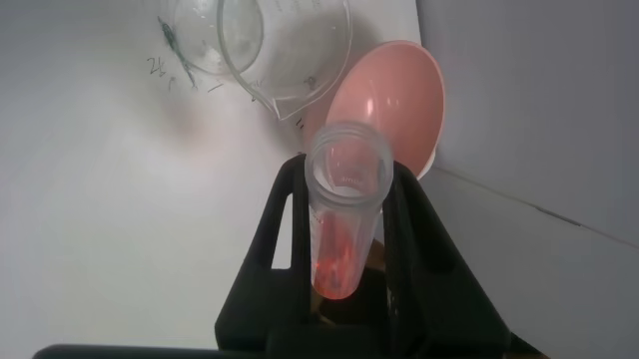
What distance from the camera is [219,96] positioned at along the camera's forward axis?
260mm

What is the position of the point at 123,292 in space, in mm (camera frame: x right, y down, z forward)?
(-165, 93, 273)

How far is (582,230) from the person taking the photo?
1.152 ft

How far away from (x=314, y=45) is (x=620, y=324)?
0.467 metres

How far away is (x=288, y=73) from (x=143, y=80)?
0.384ft

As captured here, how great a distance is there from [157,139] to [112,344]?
0.191m

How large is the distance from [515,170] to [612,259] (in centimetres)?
13.2

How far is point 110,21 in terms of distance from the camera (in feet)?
0.667

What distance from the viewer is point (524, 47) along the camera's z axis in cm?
28.9

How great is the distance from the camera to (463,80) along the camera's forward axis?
0.360 m

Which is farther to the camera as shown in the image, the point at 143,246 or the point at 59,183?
the point at 143,246

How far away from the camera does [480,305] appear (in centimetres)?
7.0

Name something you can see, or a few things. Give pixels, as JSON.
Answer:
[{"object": "red tube", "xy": [344, 213]}]

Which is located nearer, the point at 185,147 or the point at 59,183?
the point at 59,183

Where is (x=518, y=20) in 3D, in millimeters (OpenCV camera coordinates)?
(176, -142, 280)

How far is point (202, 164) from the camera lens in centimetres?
27.2

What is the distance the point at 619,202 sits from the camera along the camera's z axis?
0.305 metres

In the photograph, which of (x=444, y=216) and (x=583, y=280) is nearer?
(x=583, y=280)
